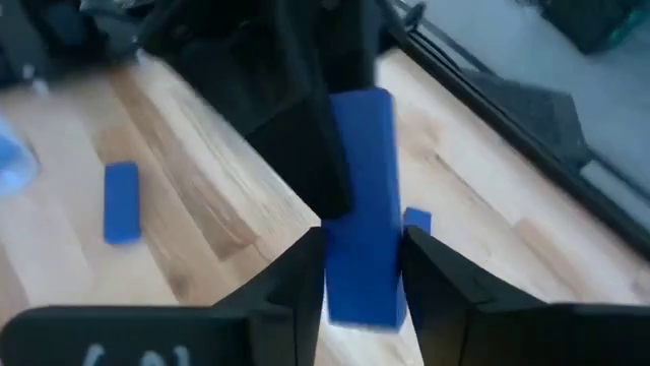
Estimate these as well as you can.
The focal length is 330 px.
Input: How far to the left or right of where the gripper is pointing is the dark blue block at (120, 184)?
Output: Left by 19.7 cm
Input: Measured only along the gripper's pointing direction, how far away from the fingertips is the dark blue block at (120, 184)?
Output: 17.6 cm
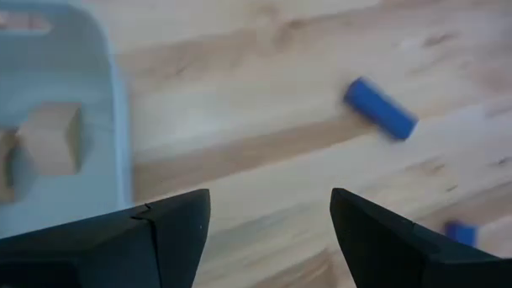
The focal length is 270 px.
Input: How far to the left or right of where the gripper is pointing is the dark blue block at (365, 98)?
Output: Right by 10.7 cm
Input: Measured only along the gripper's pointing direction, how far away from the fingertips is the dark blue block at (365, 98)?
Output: 17.4 cm
